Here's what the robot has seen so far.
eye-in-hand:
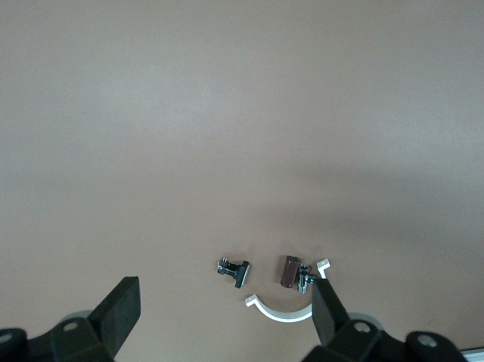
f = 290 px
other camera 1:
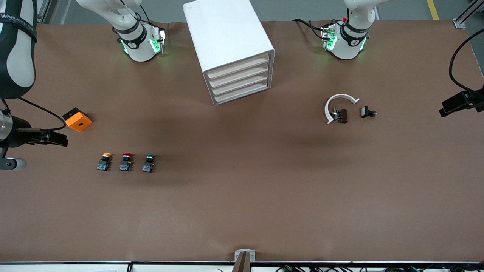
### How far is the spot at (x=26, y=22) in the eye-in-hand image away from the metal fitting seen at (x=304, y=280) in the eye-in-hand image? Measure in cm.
76.9

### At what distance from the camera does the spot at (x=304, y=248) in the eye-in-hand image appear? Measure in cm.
62.4

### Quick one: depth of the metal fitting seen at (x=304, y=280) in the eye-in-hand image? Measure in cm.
61.6

